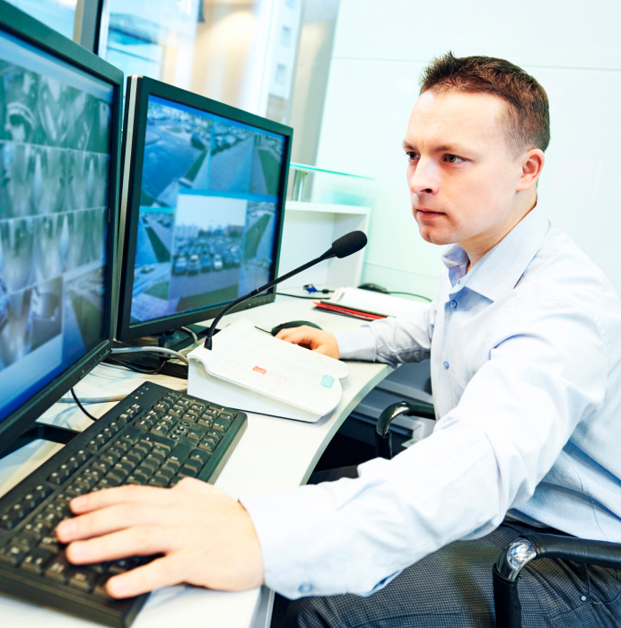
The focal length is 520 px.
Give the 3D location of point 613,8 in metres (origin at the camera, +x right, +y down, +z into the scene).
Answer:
(1.07, -1.08, 1.84)

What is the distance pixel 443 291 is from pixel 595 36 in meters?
1.34

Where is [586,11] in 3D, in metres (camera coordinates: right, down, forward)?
(0.99, -1.09, 1.87)

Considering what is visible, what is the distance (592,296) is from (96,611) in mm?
737

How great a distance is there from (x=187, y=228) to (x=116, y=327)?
229mm

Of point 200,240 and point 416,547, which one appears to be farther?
point 200,240

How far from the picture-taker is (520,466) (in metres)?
0.58

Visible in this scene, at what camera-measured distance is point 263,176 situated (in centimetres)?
118

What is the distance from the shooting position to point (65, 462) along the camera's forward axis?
0.52 meters

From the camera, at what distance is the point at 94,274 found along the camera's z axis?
2.38 ft

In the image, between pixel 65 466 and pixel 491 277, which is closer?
pixel 65 466

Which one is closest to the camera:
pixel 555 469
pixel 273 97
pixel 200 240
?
pixel 555 469

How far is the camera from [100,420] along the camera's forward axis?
0.61 metres

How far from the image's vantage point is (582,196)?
1976 millimetres

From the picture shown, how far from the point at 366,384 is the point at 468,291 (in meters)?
0.27

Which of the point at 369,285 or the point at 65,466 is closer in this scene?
the point at 65,466

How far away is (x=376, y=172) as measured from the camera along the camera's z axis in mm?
2338

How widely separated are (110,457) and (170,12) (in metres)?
2.34

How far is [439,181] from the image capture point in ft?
2.97

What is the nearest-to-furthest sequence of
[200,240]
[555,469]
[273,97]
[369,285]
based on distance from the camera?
[555,469]
[200,240]
[369,285]
[273,97]

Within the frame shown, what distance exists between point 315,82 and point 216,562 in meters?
2.39

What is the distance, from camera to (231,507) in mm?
506

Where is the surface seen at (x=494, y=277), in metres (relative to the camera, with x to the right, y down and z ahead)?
(0.33, -0.06, 0.93)
